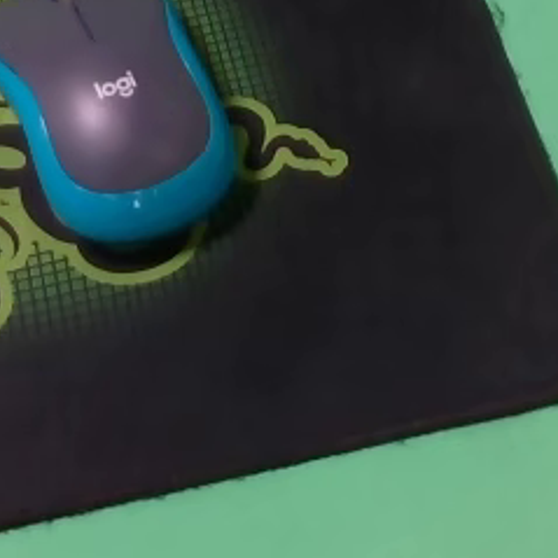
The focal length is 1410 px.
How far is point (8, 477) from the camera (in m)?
0.349
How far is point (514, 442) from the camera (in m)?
0.348
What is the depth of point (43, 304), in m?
0.373
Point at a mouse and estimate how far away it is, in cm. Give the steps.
Location: (87, 52)
Edges: (28, 144), (201, 62)
Size in the image = √((201 - 28)² + (144 - 62)²) = 191 px
True size ≈ 5.1 cm
Distance from the camera = focal length × true size / size in the image = 1410 × 5.1 / 191 = 37.6 cm
